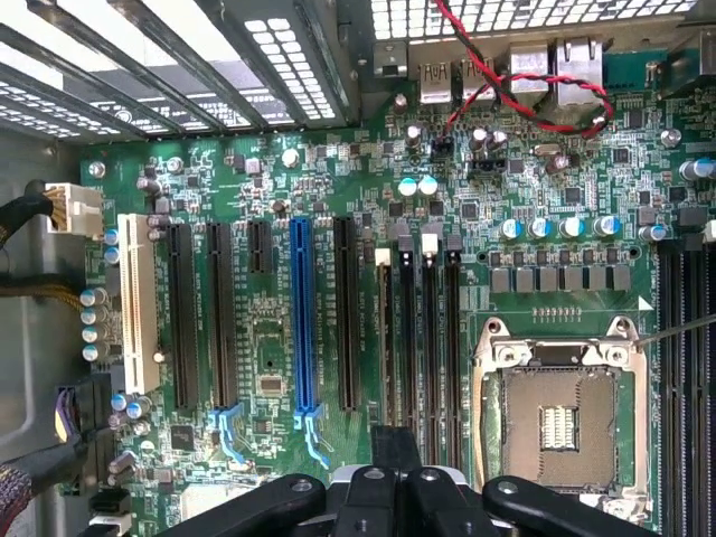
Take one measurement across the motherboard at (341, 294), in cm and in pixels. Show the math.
Real size ≈ 27.1 cm
Edges: (87, 298), (663, 291)
Size in pixels = √((663 − 87)² + (298 − 291)²) = 576 px
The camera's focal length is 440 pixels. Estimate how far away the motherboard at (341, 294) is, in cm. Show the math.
Depth = focal length × real size / size in pixels = 440 × 27.1 / 576 = 20.7 cm
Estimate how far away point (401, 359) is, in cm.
20.7
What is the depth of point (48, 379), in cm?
20.9
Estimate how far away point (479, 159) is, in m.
0.194
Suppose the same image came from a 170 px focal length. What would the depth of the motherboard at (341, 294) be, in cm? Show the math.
Depth = focal length × real size / size in pixels = 170 × 27.1 / 576 = 8.0 cm
